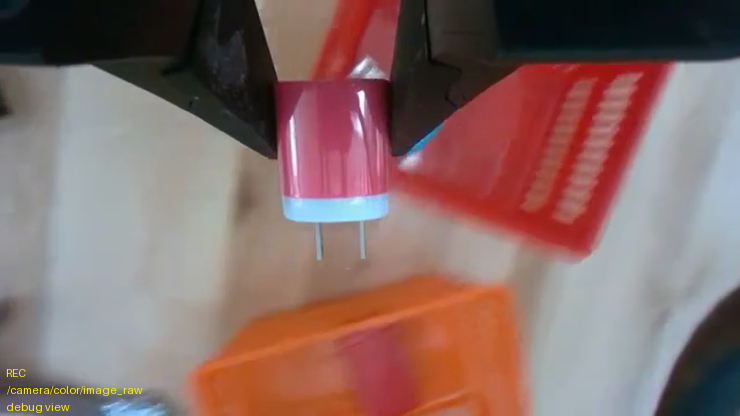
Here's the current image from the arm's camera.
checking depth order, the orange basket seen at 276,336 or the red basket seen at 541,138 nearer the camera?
the orange basket
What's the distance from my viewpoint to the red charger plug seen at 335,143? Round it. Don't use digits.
nine centimetres
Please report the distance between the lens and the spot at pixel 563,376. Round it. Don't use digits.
twenty-six centimetres
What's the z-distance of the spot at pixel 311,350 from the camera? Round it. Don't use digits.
twenty-three centimetres
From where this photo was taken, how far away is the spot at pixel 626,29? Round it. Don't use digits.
three centimetres
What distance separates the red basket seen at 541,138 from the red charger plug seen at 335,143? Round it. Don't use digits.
eighteen centimetres
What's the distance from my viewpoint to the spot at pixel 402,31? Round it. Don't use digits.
eight centimetres
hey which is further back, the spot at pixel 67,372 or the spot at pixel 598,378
the spot at pixel 598,378
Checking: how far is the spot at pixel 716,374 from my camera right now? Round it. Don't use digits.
twenty-eight centimetres
